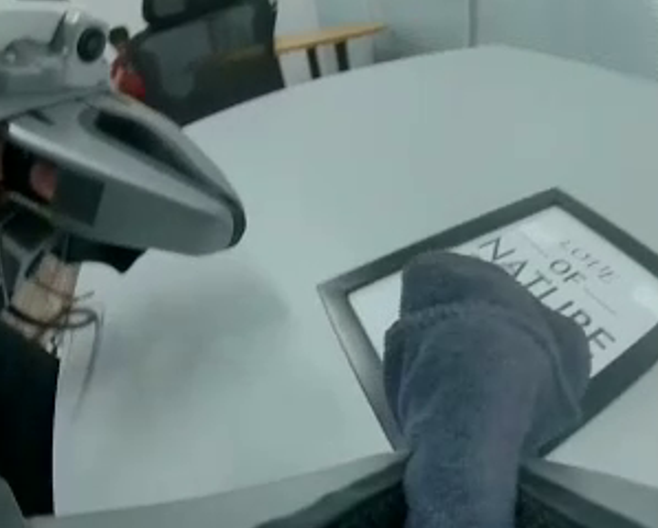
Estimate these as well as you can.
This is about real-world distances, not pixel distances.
Between the spot at (364, 117) and the spot at (472, 408), what's the distance? No need to be exact. Spell it out.
Answer: Four hundred eighty-two millimetres.
Between the spot at (452, 18) and the spot at (390, 260), what's the distance? No need to be exact. Spell it out.
Answer: One thousand nine hundred twenty-five millimetres.
Between the spot at (626, 474) and the spot at (199, 93), what's the distance? No need to be exact. Spell it out.
Answer: One thousand four hundred sixty-one millimetres.
Tell me how far into the scene the spot at (199, 93) sits, measured from the camera. No need to be exact. Spell it out.
Answer: One thousand two hundred nine millimetres.
Estimate how far from the lens the spot at (364, 117) is. No need to be exact. Spell it out.
Answer: Four hundred eighty-eight millimetres.
What's the z-distance of the spot at (390, 260) from the camera? No need to be exact. Spell it out.
Answer: Two hundred thirty-six millimetres.
